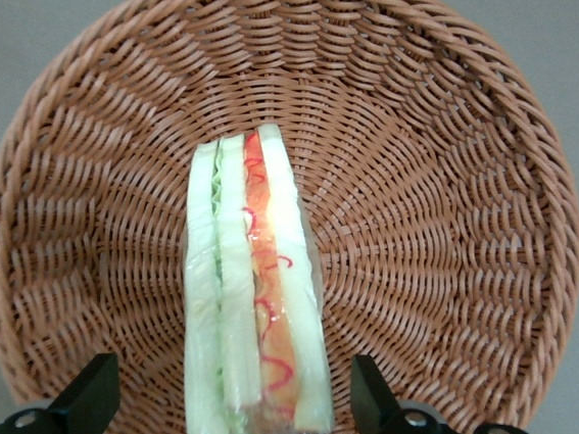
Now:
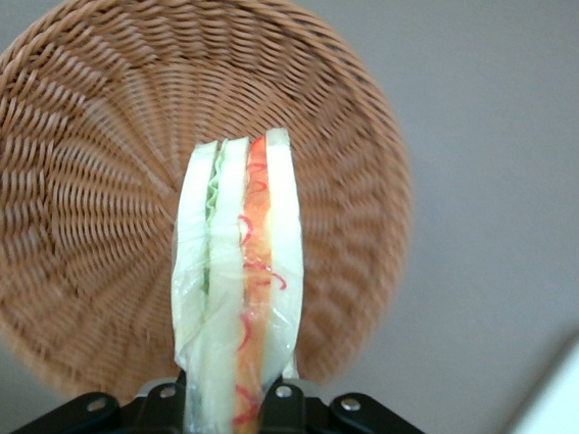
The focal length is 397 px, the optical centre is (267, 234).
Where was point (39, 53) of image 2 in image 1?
[113, 51]
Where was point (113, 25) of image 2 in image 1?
[212, 21]
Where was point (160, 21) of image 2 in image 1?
[270, 22]
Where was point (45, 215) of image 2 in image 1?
[92, 255]
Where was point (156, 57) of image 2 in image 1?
[252, 66]
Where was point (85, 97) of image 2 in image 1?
[156, 109]
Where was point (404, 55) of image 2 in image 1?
[545, 86]
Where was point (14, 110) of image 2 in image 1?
[72, 123]
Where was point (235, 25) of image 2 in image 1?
[368, 34]
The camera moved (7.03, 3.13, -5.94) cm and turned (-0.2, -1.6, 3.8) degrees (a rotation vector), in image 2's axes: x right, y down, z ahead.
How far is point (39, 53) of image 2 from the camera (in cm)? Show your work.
In image 1: (113, 51)
Lens distortion: small
Without the rotation = (113, 51) rotated by (0.2, 1.6, -3.8) degrees = (114, 61)
Disparity in x = 114 - 39 = 75 px
Pixels from centre = 114 - 267 = -153 px
Depth = (focal length * move right - pixels from centre * move ahead) / disparity = (397 * 7.03 - (-153) * (-5.94)) / 75 = (2790.91 - 908.82) / 75 = 1882.09 / 75 = 25.1 cm
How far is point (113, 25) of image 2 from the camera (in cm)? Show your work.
In image 1: (212, 21)
Lens distortion: small
Without the rotation = (212, 21) rotated by (0.2, 1.6, -3.8) degrees = (209, 24)
Disparity in x = 209 - 113 = 96 px
Pixels from centre = 209 - 267 = -58 px
Depth = (focal length * move right - pixels from centre * move ahead) / disparity = (397 * 7.03 - (-58) * (-5.94)) / 96 = (2790.91 - 344.52) / 96 = 2446.39 / 96 = 25.5 cm
